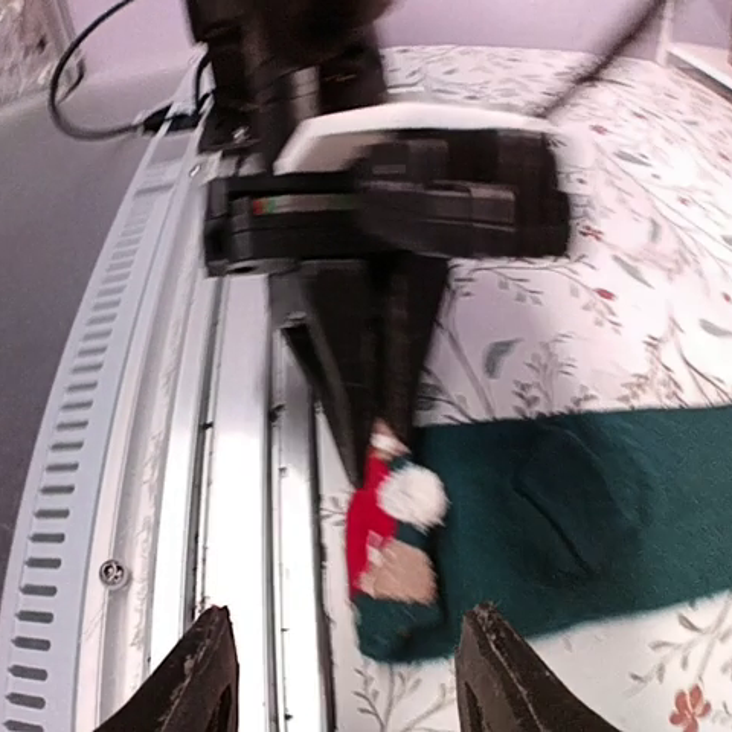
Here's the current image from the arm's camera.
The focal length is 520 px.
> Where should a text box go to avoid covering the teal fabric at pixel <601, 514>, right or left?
left
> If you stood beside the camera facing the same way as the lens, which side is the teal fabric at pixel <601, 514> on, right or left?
right
